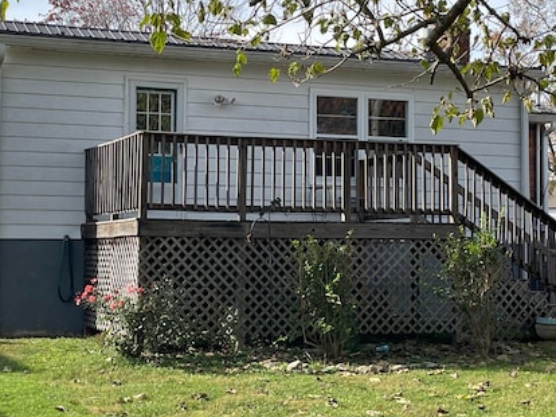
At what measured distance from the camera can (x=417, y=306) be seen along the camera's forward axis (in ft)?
41.8

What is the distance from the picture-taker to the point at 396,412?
826 centimetres

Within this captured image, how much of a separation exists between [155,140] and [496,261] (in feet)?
13.9

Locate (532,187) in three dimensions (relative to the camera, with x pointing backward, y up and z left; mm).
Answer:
(-17887, 366, -4448)

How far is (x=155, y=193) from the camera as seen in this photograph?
14198mm

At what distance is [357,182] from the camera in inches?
505

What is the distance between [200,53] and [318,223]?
3490mm

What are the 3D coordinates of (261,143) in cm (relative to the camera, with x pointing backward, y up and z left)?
(-1242, 80, 20)

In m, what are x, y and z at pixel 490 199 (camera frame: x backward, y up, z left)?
(-14.33, 0.12, -2.98)

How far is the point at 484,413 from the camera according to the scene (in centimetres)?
819

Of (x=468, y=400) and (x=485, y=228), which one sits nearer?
(x=468, y=400)

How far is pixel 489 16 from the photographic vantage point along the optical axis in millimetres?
9260

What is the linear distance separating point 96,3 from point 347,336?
2448cm

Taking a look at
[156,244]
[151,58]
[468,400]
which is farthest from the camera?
[151,58]

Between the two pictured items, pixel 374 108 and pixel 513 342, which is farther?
pixel 374 108

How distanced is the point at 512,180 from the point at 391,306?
5.08 metres

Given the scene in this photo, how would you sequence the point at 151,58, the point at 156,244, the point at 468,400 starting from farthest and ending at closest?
the point at 151,58, the point at 156,244, the point at 468,400

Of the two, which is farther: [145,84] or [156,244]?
[145,84]

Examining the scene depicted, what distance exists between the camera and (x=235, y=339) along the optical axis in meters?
11.8

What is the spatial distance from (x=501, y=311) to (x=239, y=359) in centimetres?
360

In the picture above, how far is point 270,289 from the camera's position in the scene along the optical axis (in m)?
12.3

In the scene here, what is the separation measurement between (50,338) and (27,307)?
2.09 ft

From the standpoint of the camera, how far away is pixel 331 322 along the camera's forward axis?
450 inches
